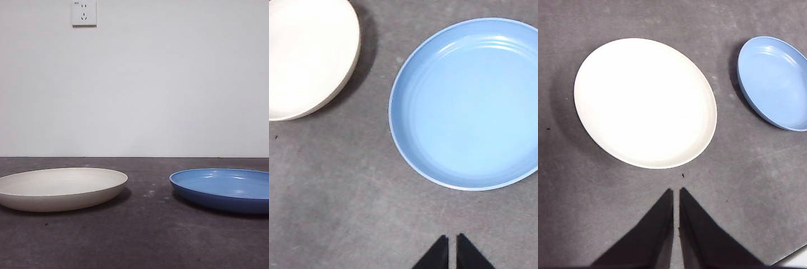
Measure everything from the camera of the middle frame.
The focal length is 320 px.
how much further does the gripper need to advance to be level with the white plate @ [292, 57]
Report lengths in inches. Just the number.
14.5

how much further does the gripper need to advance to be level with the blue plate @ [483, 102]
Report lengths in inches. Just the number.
10.2

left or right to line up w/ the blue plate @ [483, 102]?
right

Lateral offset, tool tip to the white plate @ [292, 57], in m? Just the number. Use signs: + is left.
0.220

